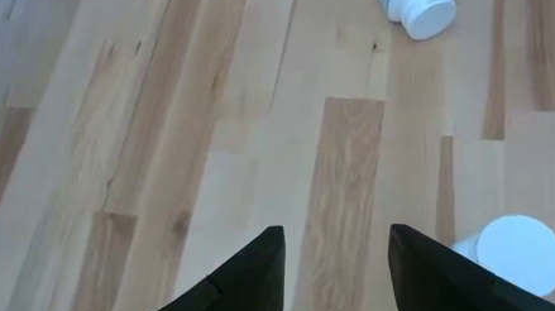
Relative to the end effector, the white cap at (x=430, y=9) falls on the right.
Looking down the gripper's axis, the fingertips are behind the pale round cap at (x=517, y=249) by 71 millimeters.
The planar move that aligns the end effector with the pale round cap at (x=517, y=249) is 92 millimeters to the right and 43 millimeters down.
Projected onto the approach axis, the distance from the fingertips to the white cap at (x=430, y=9) comes to 229 millimeters.
